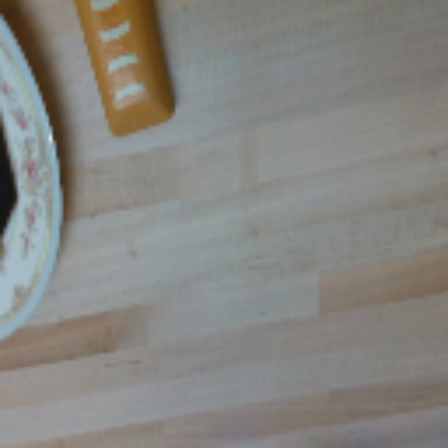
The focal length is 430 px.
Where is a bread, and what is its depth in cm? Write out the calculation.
Pixel: (127, 68)
Edge pixels: (97, 68), (161, 51)
Apparent span = √((161 − 97)² + (68 − 51)²) = 66 px
True span ≈ 4.7 cm
Depth = focal length × true span / apparent span = 430 × 4.7 / 66 = 30.6 cm
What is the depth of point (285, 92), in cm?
34.3
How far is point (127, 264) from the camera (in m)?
0.395
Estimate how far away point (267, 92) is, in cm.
34.3
